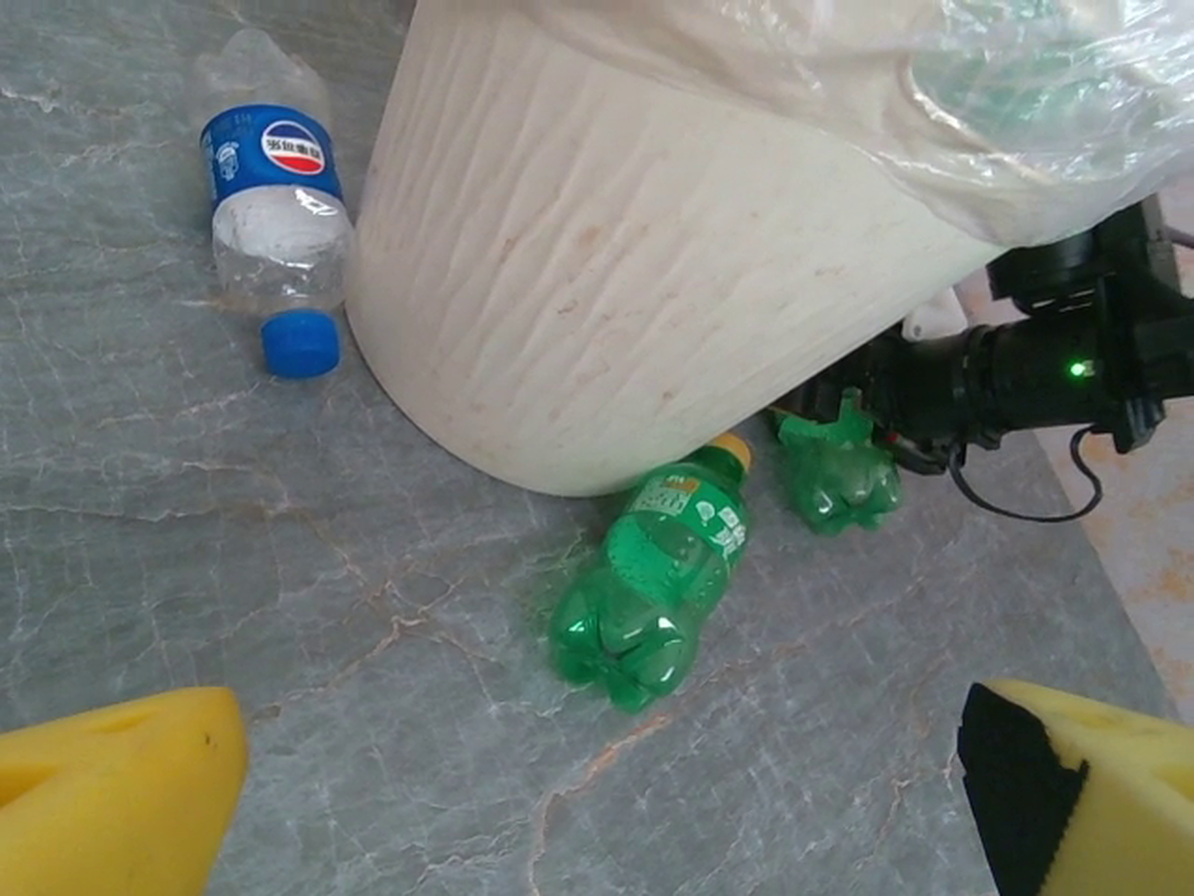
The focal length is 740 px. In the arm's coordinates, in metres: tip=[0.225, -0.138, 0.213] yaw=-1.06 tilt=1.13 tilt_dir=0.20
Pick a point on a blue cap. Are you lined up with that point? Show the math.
Blue cap: pixel (301, 340)
Going straight down, the gripper lands at: (265, 852)
Offset right in the picture ≈ -0.035 m (measured in the arm's xy plane; from this camera angle, the point appears right of the landing spot)
Offset up in the picture ≈ 0.181 m
Picture right, in the arm's axes = (cos(yaw), sin(yaw)) = (cos(-1.06), sin(-1.06)) = (0.489, -0.872)
Picture up, in the arm's axes = (-sin(yaw), cos(yaw)) = (0.872, 0.489)
Move = offset right × picture right + offset up × picture up = -0.035 × (0.489, -0.872) + 0.181 × (0.872, 0.489) = (0.141, 0.119) m
New position = tip + move = (0.225, -0.138) + (0.141, 0.119) = (0.366, -0.019) m
Distance to move = √(0.141² + 0.119²) = 0.185 m
Lined up (within 0.02 m)? 0.185 ≥ 0.02, so no
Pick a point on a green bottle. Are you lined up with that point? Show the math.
Green bottle: pixel (627, 620)
Going straight down, the gripper lands at: (265, 852)
Offset right in the picture ≈ 0.108 m
Offset up in the picture ≈ 0.083 m
Picture right, in the arm's axes = (cos(yaw), sin(yaw)) = (cos(-1.06), sin(-1.06)) = (0.489, -0.872)
Picture up, in the arm's axes = (-sin(yaw), cos(yaw)) = (0.872, 0.489)
Move = offset right × picture right + offset up × picture up = 0.108 × (0.489, -0.872) + 0.083 × (0.872, 0.489) = (0.125, -0.054) m
New position = tip + move = (0.225, -0.138) + (0.125, -0.054) = (0.350, -0.192) m
Distance to move = √(0.125² + (-0.054)²) = 0.136 m
Lined up (within 0.02 m)? 0.136 ≥ 0.02, so no
